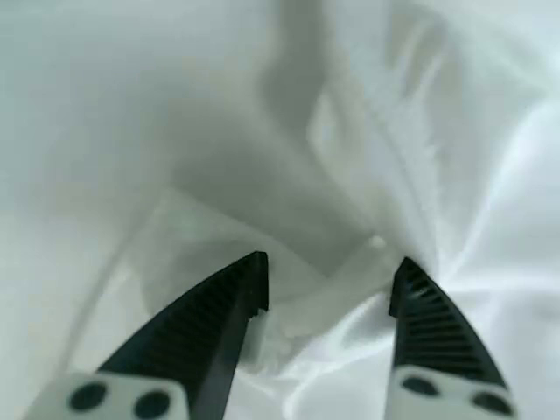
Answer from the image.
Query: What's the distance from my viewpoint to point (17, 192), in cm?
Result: ~11.4 centimetres
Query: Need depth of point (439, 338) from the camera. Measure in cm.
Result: ~9.1 centimetres
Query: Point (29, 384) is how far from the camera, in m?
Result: ~0.137 metres
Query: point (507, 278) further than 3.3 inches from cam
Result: Yes
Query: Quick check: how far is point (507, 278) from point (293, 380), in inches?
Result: ~3.2 inches
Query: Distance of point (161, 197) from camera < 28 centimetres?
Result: Yes
